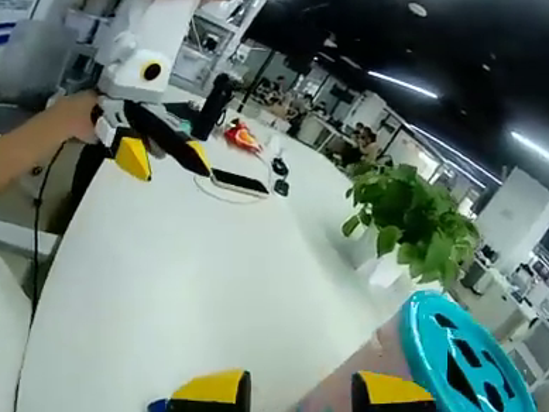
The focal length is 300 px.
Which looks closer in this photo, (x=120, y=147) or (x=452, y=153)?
(x=120, y=147)

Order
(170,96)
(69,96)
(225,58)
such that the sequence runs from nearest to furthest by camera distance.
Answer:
(69,96)
(170,96)
(225,58)

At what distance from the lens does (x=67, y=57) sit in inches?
64.45

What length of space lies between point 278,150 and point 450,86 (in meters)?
4.007

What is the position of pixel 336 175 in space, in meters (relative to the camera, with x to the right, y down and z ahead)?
(0.337, -0.169, 1.592)

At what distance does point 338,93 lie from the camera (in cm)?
611.6

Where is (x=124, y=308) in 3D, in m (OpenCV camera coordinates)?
(-0.175, 0.113, 0.297)

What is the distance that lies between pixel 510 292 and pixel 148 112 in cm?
340.9

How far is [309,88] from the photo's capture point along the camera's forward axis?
20.633ft

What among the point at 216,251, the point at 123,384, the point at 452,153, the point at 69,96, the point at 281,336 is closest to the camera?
the point at 123,384

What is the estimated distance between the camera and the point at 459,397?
13.5 cm

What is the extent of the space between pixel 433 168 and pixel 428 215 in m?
5.528

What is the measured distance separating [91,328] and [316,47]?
245.5 centimetres

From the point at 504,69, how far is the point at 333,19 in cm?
298.3

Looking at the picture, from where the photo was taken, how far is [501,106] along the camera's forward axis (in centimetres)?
300.1

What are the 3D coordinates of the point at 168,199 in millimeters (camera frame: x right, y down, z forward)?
(-202, -15, 544)

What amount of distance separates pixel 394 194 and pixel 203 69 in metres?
2.138

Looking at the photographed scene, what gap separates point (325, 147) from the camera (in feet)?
20.987

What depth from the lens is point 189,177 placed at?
664 millimetres

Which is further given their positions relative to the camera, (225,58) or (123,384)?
(225,58)

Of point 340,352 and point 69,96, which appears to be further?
point 340,352

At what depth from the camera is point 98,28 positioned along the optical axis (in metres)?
1.730

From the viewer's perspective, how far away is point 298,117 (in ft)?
21.460
